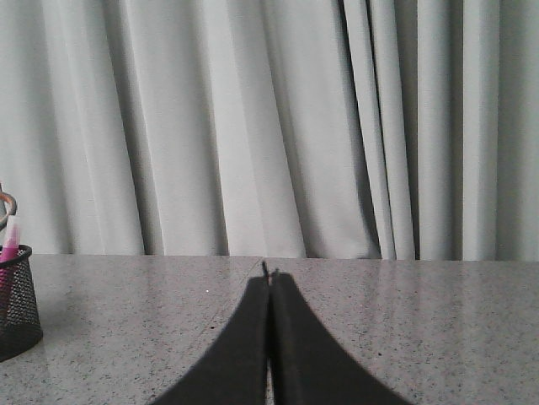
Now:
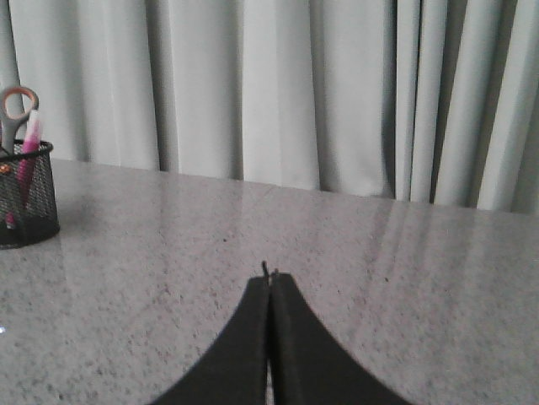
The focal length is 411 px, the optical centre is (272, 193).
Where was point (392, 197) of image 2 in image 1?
[379, 258]
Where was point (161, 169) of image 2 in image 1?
[146, 253]
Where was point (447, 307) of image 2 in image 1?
[443, 379]
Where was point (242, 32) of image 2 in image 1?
[214, 115]
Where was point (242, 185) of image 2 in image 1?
[229, 260]
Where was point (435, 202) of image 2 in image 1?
[421, 258]
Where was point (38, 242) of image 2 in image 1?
[20, 353]
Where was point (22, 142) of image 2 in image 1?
[1, 248]
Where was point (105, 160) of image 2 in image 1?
[89, 251]
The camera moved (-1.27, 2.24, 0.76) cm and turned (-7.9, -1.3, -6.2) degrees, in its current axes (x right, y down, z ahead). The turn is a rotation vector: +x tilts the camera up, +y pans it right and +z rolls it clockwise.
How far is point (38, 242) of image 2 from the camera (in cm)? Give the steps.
Match in image 1: (20, 353)
Lens distortion: small
With the camera's turn undone = (20, 353) rotated by (7.9, 1.3, 6.2) degrees = (30, 263)
Disparity in y = 263 − 242 = 21 px
Pixels from centre = 263 − 193 = 70 px
Depth = (focal length × move down − pixels from centre × move ahead) ÷ disparity = (411 × 2.24 − 70 × 0.76) ÷ 21 = (920.64 − 53.2) ÷ 21 = 867.44 ÷ 21 = 41.3 cm
